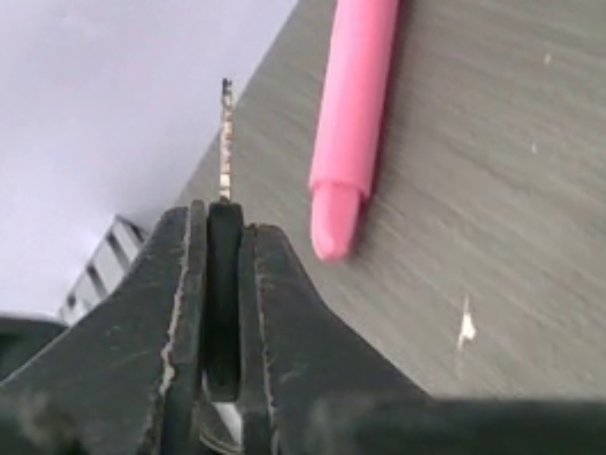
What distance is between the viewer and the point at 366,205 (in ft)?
1.70

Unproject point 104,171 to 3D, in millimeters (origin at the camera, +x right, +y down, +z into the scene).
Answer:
(-154, -44, 759)

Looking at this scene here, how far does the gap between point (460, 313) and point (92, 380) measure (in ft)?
1.16

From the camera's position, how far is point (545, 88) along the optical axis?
44.5 centimetres

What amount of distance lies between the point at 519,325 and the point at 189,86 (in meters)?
0.42

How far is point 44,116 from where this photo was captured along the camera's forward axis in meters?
0.72

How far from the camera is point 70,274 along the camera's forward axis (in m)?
0.78

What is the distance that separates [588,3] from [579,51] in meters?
0.03

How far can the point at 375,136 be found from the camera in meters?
0.52

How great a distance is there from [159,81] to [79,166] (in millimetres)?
89

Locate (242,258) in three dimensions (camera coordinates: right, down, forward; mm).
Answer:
(-8, 4, 127)

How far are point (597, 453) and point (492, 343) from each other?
382 millimetres

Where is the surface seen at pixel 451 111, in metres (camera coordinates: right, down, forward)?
(0.072, -0.058, 0.493)

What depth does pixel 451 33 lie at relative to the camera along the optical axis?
0.52 meters

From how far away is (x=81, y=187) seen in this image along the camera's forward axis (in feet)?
2.48

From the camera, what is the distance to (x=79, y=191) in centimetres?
75.9

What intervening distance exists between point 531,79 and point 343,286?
0.14 meters

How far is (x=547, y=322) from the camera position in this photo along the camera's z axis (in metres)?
0.39
